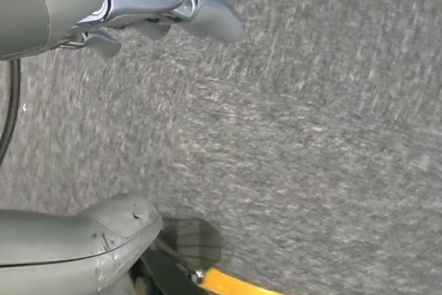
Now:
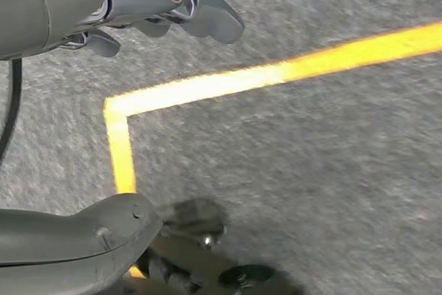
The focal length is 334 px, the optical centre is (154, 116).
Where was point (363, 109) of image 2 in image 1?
[337, 157]
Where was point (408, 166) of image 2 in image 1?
[368, 217]
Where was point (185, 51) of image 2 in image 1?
[179, 71]
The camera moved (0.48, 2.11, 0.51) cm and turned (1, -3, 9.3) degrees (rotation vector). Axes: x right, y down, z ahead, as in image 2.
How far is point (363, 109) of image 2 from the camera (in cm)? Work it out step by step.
In image 1: (337, 157)
Lens distortion: small
Without the rotation = (337, 157) rotated by (-1, 3, -9.3) degrees = (366, 132)
Parallax in y = 132 - 109 = 23 px
Pixels from centre = 132 - 116 = 16 px
Depth = (focal length * move down - pixels from centre * move ahead) / parallax = (334 * 2.11 - 16 * 0.51) / 23 = (704.74 - 8.16) / 23 = 696.58 / 23 = 30.3 cm
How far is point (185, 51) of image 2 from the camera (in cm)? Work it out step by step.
In image 1: (179, 71)
Lens distortion: small
Without the rotation = (179, 71) rotated by (-1, 3, -9.3) degrees = (189, 72)
Parallax in y = 72 - 51 = 21 px
Pixels from centre = 72 - 116 = -44 px
Depth = (focal length * move down - pixels from centre * move ahead) / parallax = (334 * 2.11 - (-44) * 0.51) / 21 = (704.74 - (-22.44)) / 21 = 727.18 / 21 = 34.6 cm
